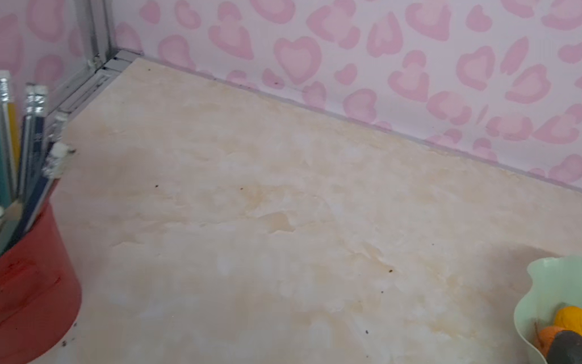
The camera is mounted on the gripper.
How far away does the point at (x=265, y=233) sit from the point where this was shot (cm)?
42.8 centimeters, roughly.
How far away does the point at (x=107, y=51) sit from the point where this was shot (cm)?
63.2 centimeters, roughly.
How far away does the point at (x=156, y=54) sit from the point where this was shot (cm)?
64.4 centimeters, roughly.
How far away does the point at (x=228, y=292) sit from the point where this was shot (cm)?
37.6 centimeters, roughly.
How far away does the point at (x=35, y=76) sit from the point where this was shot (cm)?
55.1 centimeters, roughly.
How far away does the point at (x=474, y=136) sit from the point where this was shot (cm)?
60.3 centimeters, roughly.
